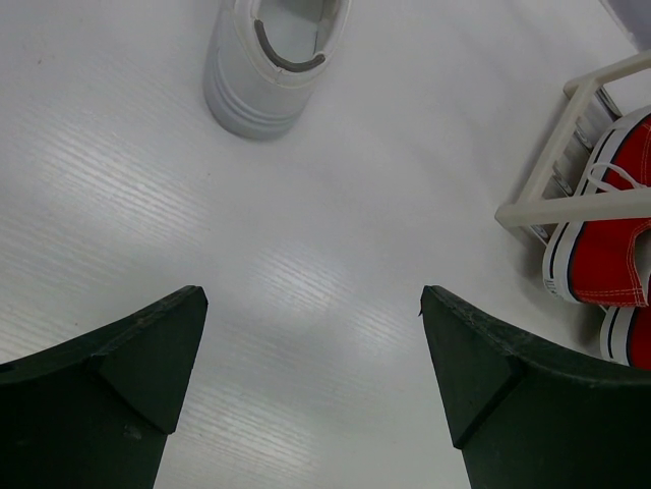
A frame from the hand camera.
Checking: how far is the surface at (x=146, y=463) from my camera right now in cm?
Around 10.3 cm.
The surface at (x=531, y=121) is it farther from camera than the surface at (x=256, y=265)?
yes
Where along the depth axis is the surface at (x=444, y=375), counting from the camera in cm?
Maybe 12.6 cm.
please estimate depth for the surface at (x=473, y=157)
I need it in cm.
It's 37.2 cm away.
Is the surface at (x=178, y=162) more remote from the camera than the surface at (x=343, y=402)?
no
